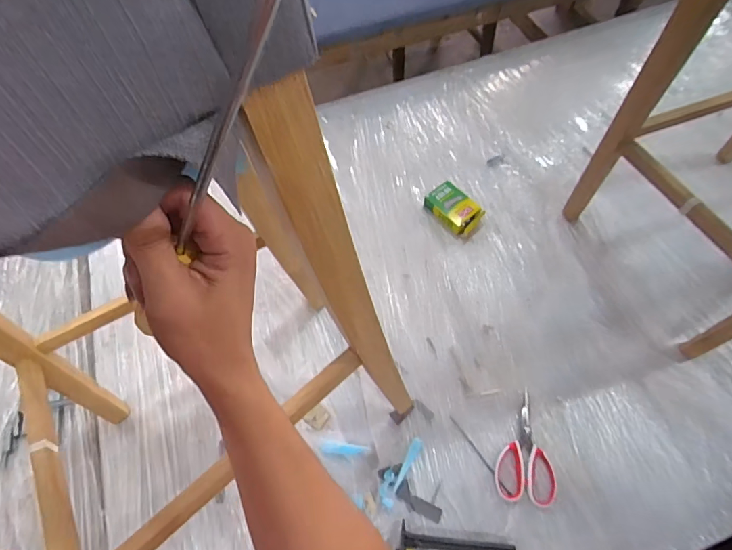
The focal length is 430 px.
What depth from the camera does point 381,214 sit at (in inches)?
39.57

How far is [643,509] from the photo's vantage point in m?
0.710

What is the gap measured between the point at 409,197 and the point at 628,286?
1.663 feet

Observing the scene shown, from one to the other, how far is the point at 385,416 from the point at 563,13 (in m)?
2.535

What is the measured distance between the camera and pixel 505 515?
0.706 meters

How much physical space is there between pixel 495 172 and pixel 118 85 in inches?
37.70

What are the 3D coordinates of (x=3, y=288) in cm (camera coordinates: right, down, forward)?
(-77.6, 2.8, 92.7)

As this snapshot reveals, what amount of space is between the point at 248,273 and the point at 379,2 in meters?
1.203

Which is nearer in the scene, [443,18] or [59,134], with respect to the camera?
[59,134]

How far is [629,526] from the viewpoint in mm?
698

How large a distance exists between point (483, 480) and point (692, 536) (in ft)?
1.101

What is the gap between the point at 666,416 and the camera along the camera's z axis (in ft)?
2.507

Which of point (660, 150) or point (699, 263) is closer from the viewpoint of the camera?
point (699, 263)

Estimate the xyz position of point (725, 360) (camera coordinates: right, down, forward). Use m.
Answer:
(0.671, 0.160, 0.806)

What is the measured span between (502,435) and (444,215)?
469 mm

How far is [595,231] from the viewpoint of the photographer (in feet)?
3.124

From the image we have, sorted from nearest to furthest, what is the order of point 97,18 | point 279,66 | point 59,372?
point 97,18 → point 279,66 → point 59,372

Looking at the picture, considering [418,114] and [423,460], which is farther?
[418,114]

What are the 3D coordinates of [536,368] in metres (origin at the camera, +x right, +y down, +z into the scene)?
(0.324, 0.176, 0.820)

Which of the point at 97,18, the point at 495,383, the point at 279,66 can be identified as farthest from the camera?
the point at 495,383

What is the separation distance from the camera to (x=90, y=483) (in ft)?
2.471

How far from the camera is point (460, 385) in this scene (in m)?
0.805

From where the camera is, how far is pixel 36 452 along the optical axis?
0.516 metres
